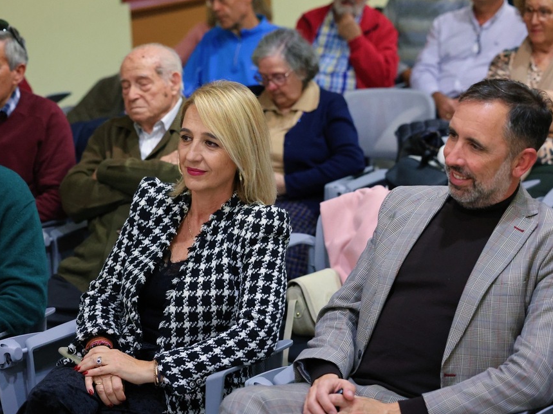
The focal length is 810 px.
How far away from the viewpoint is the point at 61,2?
17.0 ft

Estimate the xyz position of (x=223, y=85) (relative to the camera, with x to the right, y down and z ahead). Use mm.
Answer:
(-136, -313, 2087)

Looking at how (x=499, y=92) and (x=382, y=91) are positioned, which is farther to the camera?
(x=382, y=91)

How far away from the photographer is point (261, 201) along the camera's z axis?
6.88ft

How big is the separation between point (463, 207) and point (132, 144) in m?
1.55

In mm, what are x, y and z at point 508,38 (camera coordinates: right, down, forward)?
(1227, -892, 4274)

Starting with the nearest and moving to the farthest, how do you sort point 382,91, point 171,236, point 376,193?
point 171,236
point 376,193
point 382,91

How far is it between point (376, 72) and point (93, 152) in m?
1.79

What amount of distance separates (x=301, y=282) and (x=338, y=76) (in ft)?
7.26

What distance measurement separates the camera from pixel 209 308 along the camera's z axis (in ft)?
6.56

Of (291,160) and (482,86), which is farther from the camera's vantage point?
(291,160)

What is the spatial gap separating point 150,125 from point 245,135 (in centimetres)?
111

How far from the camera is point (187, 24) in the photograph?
595 centimetres

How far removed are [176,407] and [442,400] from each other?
65cm

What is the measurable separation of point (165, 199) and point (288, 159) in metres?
1.24

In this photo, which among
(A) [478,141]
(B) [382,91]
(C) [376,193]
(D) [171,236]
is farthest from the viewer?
(B) [382,91]

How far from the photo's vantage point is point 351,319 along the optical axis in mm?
1996

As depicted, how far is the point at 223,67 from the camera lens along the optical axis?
431 cm

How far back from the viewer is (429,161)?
3.24 metres

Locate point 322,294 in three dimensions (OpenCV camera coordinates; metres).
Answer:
(0.14, 0.26, 2.42)

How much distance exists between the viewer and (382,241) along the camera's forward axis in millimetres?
1977

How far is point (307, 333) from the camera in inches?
96.5

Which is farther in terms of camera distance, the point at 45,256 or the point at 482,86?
the point at 45,256
